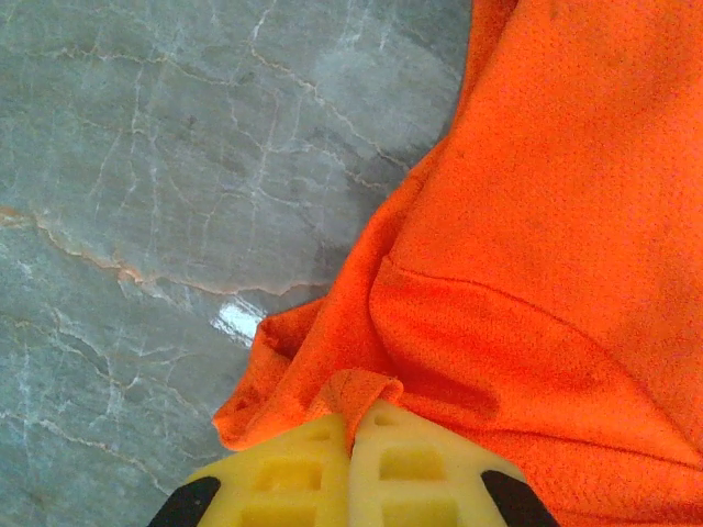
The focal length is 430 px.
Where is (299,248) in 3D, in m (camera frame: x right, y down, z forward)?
(-0.016, -0.005, 0.145)

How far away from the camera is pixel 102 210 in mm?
149

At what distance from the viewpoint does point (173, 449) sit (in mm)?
164

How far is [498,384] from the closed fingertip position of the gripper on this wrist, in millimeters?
53

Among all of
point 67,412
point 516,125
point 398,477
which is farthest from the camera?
point 67,412

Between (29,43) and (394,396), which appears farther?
(29,43)

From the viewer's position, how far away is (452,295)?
128mm

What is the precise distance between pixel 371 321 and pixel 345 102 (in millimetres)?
69

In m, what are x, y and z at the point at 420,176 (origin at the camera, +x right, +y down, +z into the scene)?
(0.023, -0.027, 0.133)

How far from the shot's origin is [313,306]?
14.4cm

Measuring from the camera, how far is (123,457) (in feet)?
0.55

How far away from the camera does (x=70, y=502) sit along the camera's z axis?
0.17m

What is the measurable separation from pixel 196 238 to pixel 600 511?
6.09 inches

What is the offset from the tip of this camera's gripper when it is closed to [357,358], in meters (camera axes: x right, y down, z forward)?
(0.002, -0.007, 0.034)

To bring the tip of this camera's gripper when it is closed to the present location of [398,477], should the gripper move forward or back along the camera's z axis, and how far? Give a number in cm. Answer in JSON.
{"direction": "back", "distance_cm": 2.2}

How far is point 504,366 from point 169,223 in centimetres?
11.8

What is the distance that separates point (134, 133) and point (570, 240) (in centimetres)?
14.3

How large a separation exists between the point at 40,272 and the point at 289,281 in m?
0.09

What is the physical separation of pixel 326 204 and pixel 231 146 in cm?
3.7

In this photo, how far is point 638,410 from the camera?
0.410 feet

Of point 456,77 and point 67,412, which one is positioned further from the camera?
point 67,412

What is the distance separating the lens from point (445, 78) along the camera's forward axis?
0.431 ft

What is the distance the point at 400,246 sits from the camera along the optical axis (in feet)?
0.42

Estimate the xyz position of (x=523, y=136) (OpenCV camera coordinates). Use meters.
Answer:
(0.051, -0.037, 0.125)

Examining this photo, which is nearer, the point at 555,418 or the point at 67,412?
the point at 555,418

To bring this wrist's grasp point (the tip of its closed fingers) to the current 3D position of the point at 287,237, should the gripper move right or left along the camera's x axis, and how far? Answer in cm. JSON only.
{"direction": "left", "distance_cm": 2.1}

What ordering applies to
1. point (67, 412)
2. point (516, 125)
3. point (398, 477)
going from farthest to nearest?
point (67, 412)
point (516, 125)
point (398, 477)
